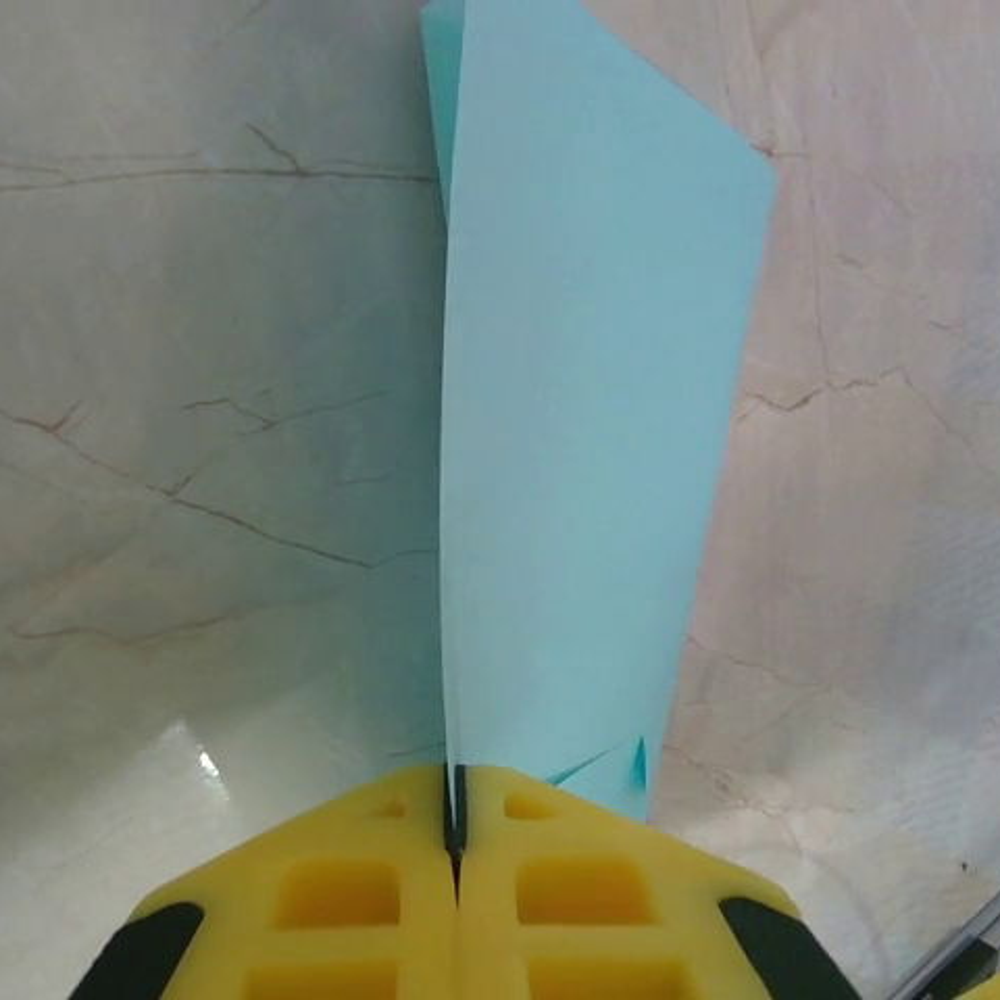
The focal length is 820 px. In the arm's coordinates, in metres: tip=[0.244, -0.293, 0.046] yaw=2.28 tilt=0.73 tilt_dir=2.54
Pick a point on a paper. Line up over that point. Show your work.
Paper: at (609, 207)
Spot straight below the gripper: (319, 713)
Gap right in the picture ≈ 0.053 m
Gap up in the picture ≈ 0.068 m
Picture right, in the arm's axes = (cos(yaw), sin(yaw)) = (cos(2.28), sin(2.28)) = (-0.651, 0.759)
Picture up, in the arm's axes = (-sin(yaw), cos(yaw)) = (-0.759, -0.651)
Move = gap right × picture right + gap up × picture up = 0.053 × (-0.651, 0.759) + 0.068 × (-0.759, -0.651) = (-0.086, -0.004) m
Goal = tip + move = (0.244, -0.293) + (-0.086, -0.004) = (0.158, -0.297) m
Length of the move = √((-0.086)² + (-0.004)²) = 0.086 m
Lined up before the move (within 0.02 m)? 0.086 ≥ 0.02, so no
